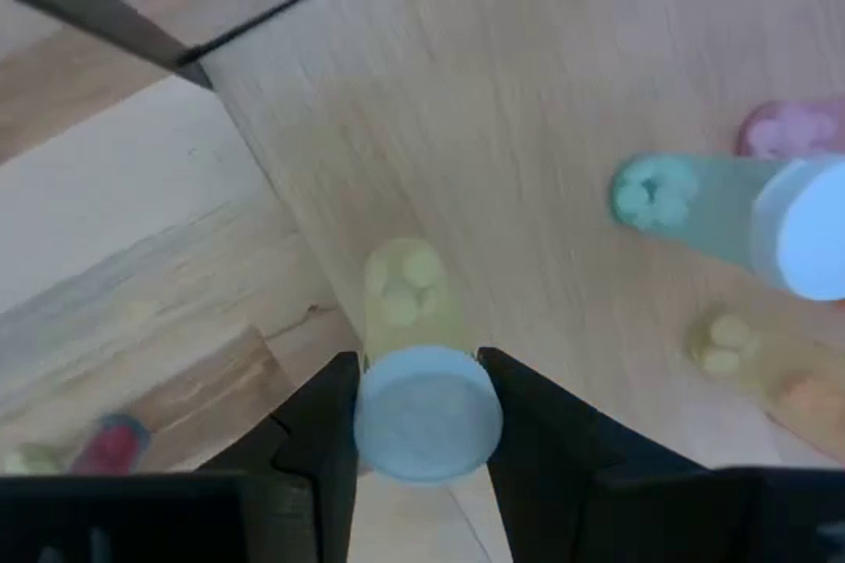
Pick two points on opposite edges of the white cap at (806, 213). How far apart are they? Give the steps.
Actual size ≈ 2.5 cm
Edge pixels: (806, 160), (806, 297)
Size in pixels = 297 − 160 = 137 px
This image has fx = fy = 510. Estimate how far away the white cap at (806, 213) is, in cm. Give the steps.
Depth = focal length × actual size ÷ size in pixels = 510 × 2.5 ÷ 137 = 9.3 cm
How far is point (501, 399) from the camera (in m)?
0.086
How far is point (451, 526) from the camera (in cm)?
23.6
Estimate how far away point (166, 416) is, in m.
0.206
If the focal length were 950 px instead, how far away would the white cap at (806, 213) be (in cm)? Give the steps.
Depth = focal length × actual size ÷ size in pixels = 950 × 2.5 ÷ 137 = 17.3 cm
